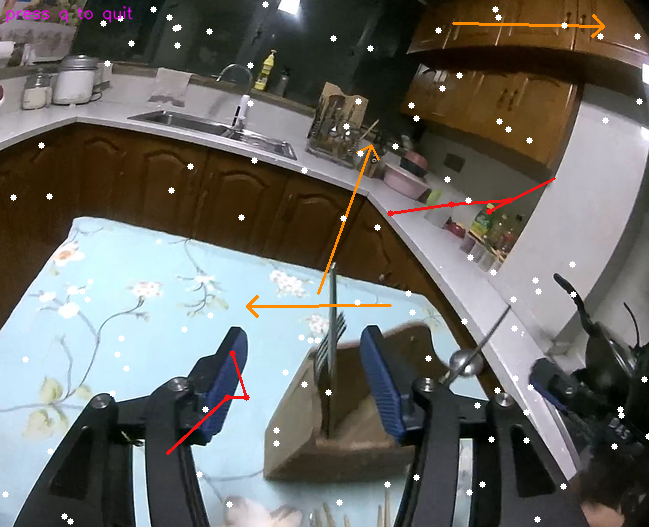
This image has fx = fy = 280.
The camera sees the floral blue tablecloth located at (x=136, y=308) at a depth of 29 centimeters.
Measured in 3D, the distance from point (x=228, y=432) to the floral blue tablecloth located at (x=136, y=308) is 20 centimeters.
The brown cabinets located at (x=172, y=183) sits 102 centimeters from the camera.
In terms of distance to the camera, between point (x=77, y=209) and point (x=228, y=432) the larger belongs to point (x=77, y=209).
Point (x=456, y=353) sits 24 centimeters from the camera.
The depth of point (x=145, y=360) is 25 centimeters.
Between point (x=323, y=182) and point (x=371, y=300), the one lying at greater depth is point (x=323, y=182).
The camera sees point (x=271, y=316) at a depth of 40 centimeters.
